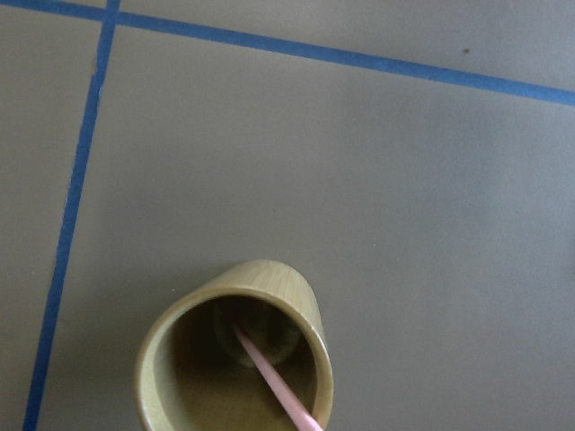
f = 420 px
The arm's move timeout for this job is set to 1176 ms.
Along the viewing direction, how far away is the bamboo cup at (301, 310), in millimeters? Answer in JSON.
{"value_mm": 175}
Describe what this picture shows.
A tan cup with a thin pink stick reaching into it is on a grey surface marked with lines of blue tape.
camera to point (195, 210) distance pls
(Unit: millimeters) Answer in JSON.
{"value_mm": 302}
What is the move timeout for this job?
The move timeout is 1176 ms.
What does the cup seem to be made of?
Bamboo or wood
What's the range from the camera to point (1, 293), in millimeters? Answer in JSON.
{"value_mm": 303}
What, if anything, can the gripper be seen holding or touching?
No gripper fingers are in view, so it can't be seen holding or touching anything.
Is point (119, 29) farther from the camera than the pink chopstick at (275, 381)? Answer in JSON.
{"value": true}
